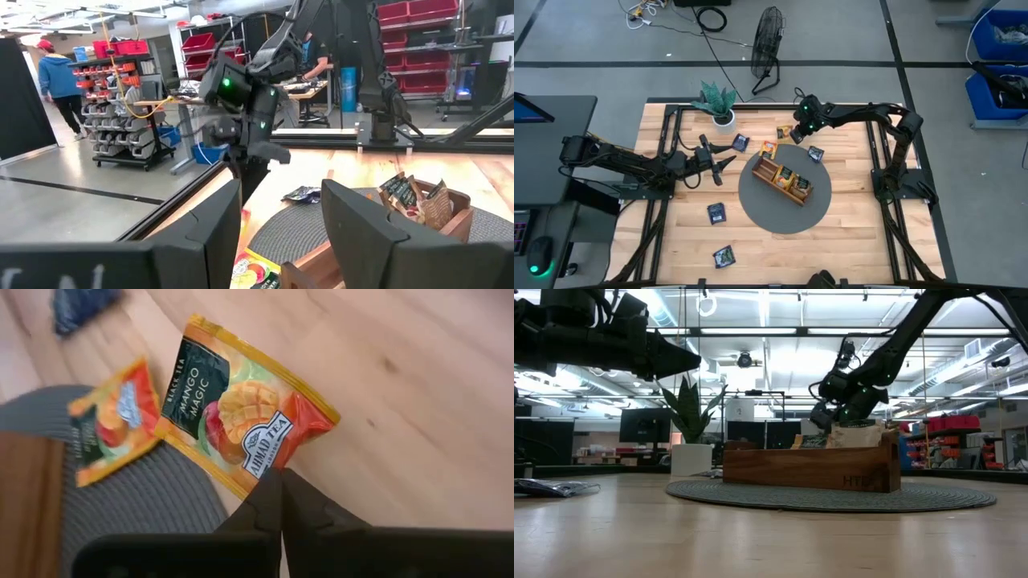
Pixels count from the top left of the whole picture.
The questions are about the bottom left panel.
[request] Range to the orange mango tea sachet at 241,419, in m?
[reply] 0.117 metres
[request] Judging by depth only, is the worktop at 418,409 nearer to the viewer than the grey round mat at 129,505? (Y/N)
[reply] Y
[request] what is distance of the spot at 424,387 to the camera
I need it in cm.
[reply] 11.8 centimetres
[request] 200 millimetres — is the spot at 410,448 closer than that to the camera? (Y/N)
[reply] Y
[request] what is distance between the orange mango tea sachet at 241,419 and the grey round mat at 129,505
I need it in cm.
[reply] 9.9 centimetres
